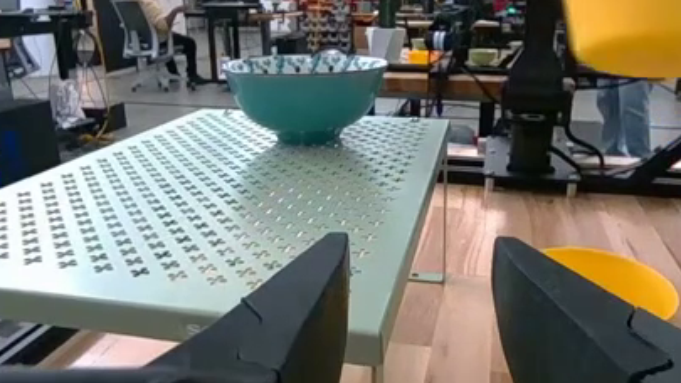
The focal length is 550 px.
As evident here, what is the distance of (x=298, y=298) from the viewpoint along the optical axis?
0.077 metres

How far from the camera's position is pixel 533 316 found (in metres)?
0.085

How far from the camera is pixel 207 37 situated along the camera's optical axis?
4.648 m

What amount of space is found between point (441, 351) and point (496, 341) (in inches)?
1.81

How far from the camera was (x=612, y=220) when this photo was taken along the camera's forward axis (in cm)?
64.9

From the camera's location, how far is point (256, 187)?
0.312m

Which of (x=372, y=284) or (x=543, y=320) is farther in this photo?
(x=372, y=284)

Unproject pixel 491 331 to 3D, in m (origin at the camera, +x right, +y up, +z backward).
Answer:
(0.121, -0.111, -0.429)

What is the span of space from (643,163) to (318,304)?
0.793m

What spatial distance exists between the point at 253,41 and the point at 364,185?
472.0cm

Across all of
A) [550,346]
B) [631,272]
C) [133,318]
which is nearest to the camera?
[550,346]

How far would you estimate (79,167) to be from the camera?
0.351m

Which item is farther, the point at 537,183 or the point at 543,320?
the point at 537,183

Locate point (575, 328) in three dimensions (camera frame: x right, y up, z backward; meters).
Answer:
(0.031, -0.018, -0.071)

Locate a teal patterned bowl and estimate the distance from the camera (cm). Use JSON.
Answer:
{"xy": [306, 94], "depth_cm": 37.0}

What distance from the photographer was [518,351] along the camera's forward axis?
0.092 m

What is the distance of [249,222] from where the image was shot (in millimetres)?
264
